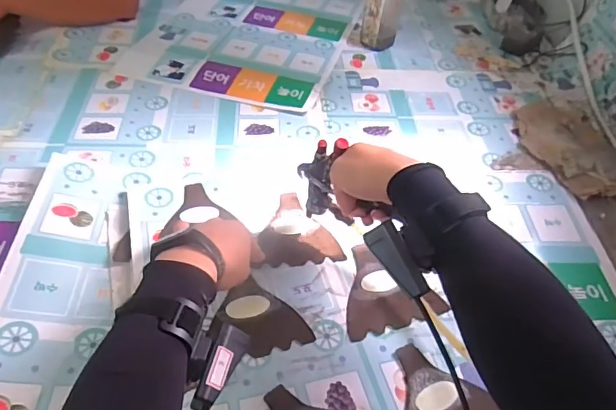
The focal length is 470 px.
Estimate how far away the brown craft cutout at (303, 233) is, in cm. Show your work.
Edge pixels: (257, 243), (339, 243)
Actual span ≈ 10.7 cm
Apparent span = 339 − 257 = 82 px
Distance = focal length × actual span / apparent span = 470 × 10.7 / 82 = 61.3 cm
